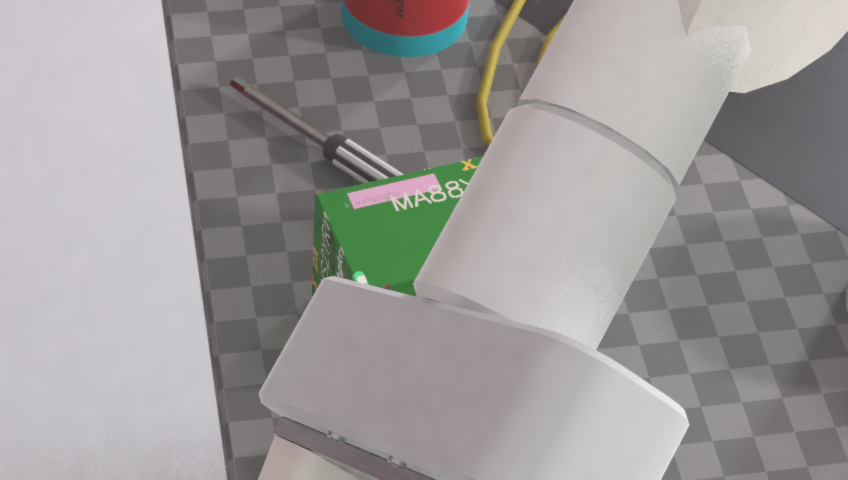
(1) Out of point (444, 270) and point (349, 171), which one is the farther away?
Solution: Point (349, 171) lies farther out.
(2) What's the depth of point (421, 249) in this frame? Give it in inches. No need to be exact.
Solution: The camera is 34 in from point (421, 249).
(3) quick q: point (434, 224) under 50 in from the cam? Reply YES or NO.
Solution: YES
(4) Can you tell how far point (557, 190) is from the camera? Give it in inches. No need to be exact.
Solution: The depth is 19 in.
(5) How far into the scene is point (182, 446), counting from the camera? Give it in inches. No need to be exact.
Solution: It's roughly 65 in from the lens.
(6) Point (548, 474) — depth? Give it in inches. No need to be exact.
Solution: That's 17 in.
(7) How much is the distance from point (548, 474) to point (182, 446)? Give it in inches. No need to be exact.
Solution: 49 in
